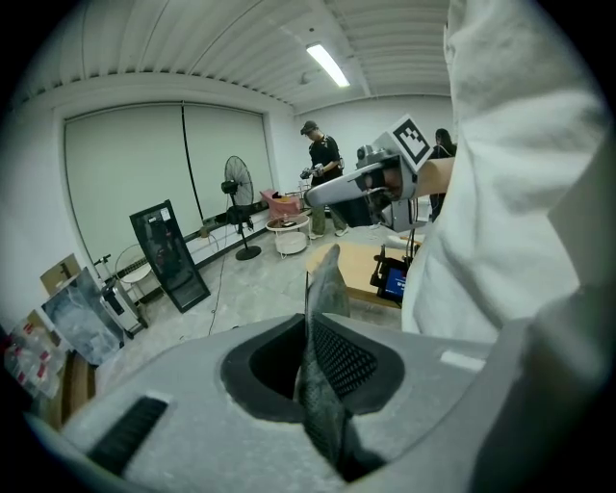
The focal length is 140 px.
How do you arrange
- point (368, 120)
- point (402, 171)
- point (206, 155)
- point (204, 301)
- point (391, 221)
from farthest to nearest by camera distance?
1. point (368, 120)
2. point (206, 155)
3. point (204, 301)
4. point (391, 221)
5. point (402, 171)

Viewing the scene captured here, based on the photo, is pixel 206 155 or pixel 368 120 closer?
pixel 206 155

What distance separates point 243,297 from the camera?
4.625 feet

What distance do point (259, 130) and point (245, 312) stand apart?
356.0cm

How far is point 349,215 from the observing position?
0.740ft

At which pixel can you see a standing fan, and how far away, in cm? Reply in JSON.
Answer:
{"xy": [234, 193], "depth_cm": 188.0}

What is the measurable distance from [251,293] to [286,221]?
1085mm

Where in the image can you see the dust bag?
(324,289)

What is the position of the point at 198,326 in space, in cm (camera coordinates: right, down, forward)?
(-100.3, 79.6, 105.4)

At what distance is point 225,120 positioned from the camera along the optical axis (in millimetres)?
2036

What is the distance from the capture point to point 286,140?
318.1 cm

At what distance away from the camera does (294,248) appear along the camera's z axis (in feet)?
6.678

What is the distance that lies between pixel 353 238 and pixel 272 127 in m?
3.011

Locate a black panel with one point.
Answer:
(168, 251)

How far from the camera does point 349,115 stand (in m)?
2.653

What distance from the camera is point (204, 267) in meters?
2.043

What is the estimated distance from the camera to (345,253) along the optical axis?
1097 mm

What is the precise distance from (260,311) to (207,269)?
1.358 meters

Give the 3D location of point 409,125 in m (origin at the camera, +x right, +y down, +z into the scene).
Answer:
(0.145, -0.163, 0.144)

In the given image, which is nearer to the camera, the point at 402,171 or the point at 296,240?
the point at 402,171
